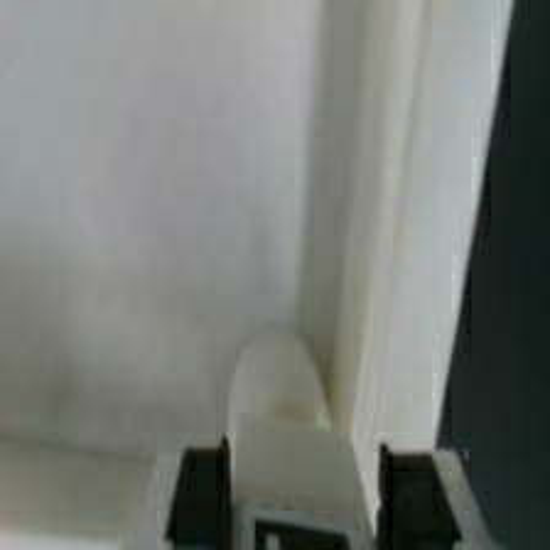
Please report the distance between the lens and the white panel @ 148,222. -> 12.6 cm
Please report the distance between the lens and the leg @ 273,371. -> 12.0 cm
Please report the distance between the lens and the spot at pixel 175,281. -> 13.0 cm
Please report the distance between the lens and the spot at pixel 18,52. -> 11.4 cm
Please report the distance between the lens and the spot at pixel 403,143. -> 10.3 cm
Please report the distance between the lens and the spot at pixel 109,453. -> 13.7 cm
